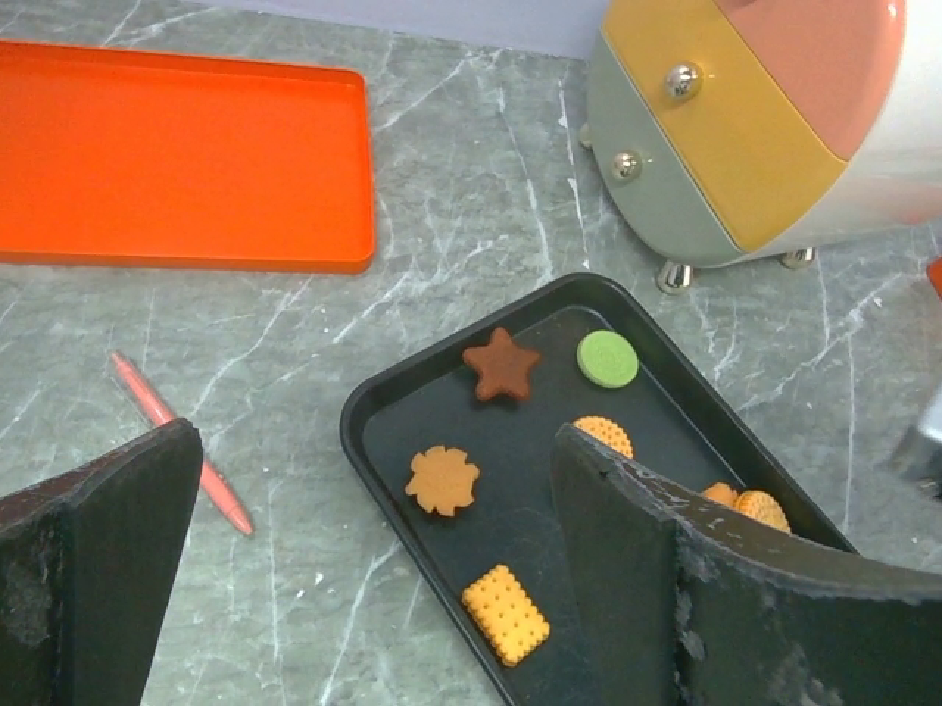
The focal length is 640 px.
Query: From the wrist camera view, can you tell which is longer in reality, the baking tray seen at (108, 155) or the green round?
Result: The baking tray.
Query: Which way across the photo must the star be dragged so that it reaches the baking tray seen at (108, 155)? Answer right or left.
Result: Left.
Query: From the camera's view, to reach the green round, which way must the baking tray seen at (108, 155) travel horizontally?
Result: Right.
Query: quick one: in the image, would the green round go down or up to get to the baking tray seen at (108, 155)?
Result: Up.
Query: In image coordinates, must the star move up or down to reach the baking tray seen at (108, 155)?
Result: Up.
